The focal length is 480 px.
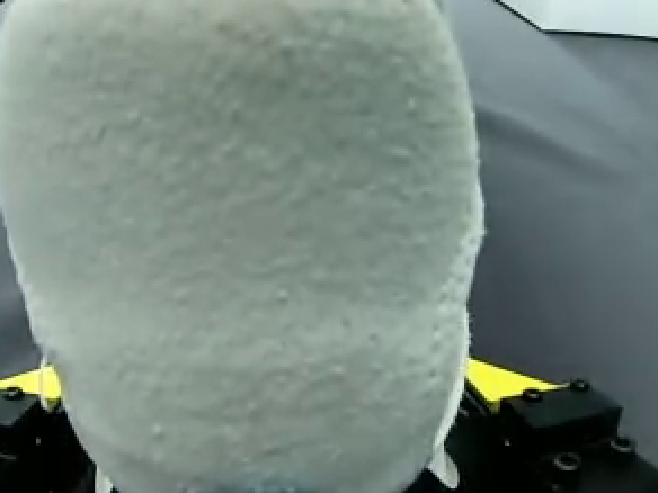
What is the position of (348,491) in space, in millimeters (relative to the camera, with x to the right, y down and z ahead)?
(4, 39, 69)

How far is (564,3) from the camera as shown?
325 mm

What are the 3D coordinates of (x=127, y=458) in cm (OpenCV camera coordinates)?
(-3.0, 3.3, 6.3)

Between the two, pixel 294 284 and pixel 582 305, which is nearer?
pixel 294 284

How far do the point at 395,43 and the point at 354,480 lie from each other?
62mm

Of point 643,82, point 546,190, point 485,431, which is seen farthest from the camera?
point 643,82

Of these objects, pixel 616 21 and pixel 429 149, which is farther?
pixel 616 21

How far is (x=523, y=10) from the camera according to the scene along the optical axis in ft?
1.19

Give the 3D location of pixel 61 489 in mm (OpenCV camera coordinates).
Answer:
(-53, 53, 78)

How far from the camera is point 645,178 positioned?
0.20 m

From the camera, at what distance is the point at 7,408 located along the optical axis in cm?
6.6

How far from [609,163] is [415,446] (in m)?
0.20

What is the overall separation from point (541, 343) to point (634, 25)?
0.38 meters

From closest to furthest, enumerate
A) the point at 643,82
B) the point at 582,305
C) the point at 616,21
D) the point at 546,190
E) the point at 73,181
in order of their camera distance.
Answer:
the point at 73,181 < the point at 582,305 < the point at 546,190 < the point at 643,82 < the point at 616,21

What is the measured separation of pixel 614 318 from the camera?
0.14 metres

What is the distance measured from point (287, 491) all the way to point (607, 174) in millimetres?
208

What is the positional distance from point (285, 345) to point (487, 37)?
346mm

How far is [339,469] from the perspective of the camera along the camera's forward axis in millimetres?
65

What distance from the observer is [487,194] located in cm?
19.1

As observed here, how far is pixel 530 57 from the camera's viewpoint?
0.30 m

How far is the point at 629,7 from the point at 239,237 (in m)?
0.46

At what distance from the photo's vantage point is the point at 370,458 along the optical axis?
6.6 cm
